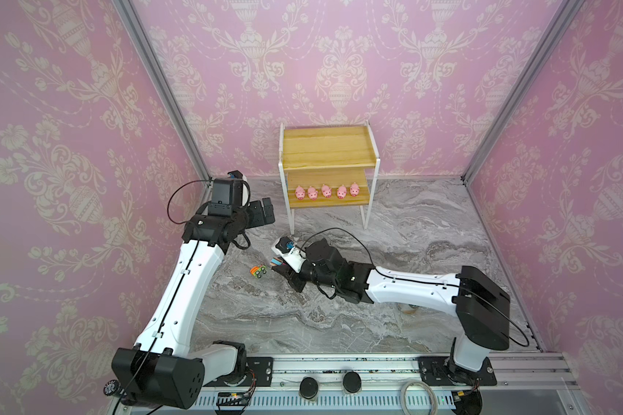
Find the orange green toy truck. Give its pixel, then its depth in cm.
(257, 272), 92.3 cm
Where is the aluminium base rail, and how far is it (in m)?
(377, 369), 0.771 m
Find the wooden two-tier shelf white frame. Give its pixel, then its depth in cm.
(320, 167), 79.7 cm
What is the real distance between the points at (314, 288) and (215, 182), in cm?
52.2
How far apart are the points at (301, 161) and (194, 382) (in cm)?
57.7
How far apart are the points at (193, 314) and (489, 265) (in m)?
0.96
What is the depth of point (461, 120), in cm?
105.0
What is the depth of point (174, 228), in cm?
102.4
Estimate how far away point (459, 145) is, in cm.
114.1
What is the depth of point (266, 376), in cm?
74.7
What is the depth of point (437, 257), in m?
0.99
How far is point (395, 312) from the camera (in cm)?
86.0
